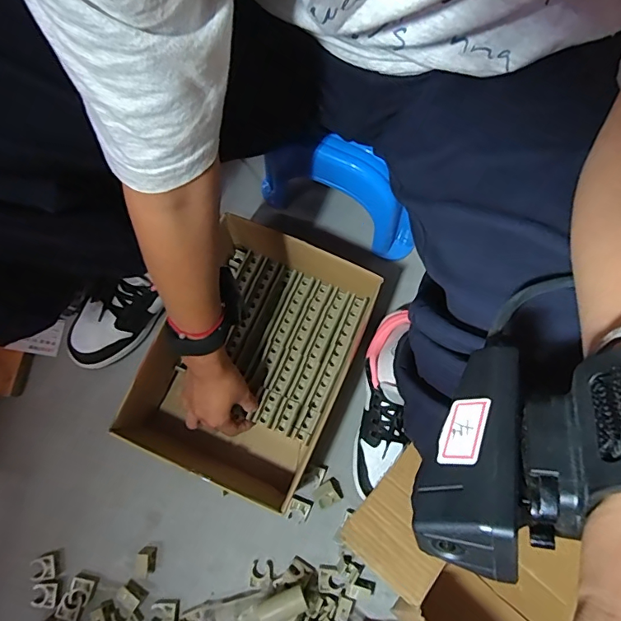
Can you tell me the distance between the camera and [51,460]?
2.039ft

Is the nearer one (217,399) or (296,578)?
(217,399)

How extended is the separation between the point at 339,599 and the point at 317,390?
0.260 metres

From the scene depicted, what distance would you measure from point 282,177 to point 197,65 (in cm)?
41.7

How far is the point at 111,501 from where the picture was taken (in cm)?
61.3

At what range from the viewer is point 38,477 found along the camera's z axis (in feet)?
2.021

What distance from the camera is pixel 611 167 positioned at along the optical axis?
19.1cm

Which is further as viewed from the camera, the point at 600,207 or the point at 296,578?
the point at 296,578

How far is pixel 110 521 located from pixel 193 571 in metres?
0.126

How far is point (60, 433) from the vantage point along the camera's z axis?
2.078 ft

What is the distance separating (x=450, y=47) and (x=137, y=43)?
0.217 m

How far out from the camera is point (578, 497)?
0.121 meters

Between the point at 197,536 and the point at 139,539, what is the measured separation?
75 mm

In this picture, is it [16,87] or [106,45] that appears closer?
[106,45]

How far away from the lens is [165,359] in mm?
597

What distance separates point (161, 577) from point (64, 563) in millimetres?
124

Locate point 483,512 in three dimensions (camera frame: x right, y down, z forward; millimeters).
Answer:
(47, 55, 125)

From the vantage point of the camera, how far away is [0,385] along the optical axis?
0.637 metres

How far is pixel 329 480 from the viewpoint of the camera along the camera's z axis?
0.616 m

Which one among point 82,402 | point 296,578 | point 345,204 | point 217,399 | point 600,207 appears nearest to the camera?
point 600,207

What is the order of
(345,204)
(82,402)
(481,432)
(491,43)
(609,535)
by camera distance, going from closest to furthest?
(609,535) < (481,432) < (491,43) < (82,402) < (345,204)

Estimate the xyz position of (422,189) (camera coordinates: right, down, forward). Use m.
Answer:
(0.085, -0.091, 0.347)

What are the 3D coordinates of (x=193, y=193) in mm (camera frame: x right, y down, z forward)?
(-83, -83, 328)
